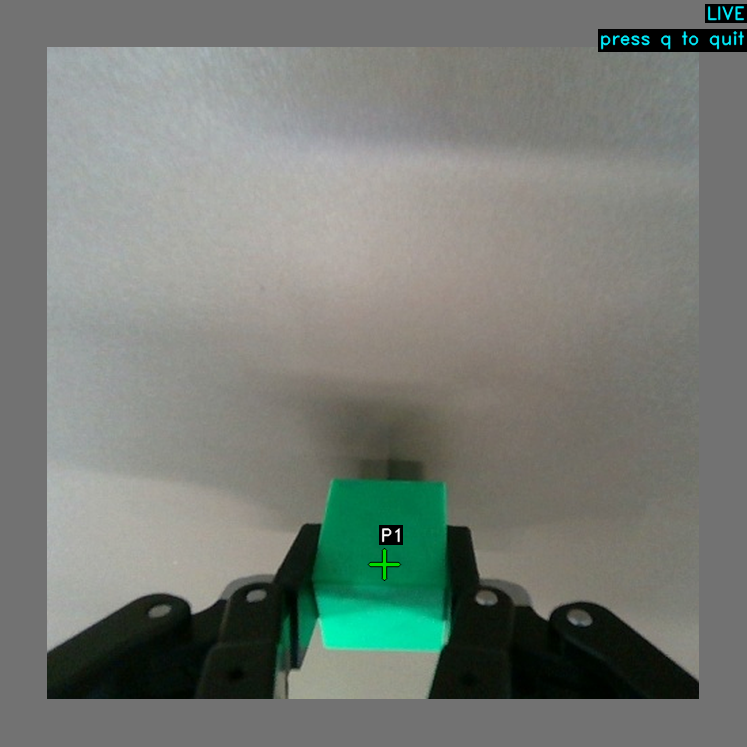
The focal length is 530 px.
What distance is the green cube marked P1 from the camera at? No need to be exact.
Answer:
~5 inches.
